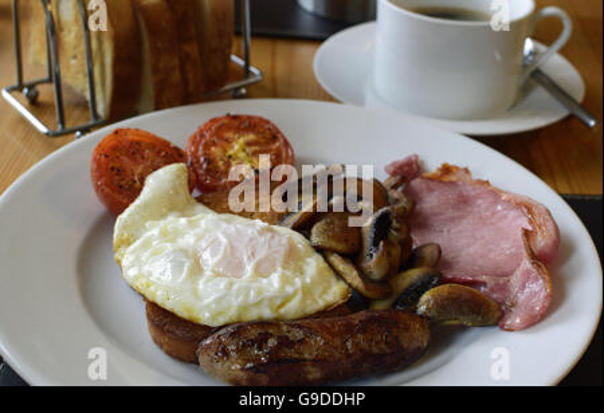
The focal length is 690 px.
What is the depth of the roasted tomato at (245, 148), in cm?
36.7
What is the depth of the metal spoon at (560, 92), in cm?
46.1
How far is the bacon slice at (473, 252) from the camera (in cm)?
32.3
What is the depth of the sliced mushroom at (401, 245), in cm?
30.8
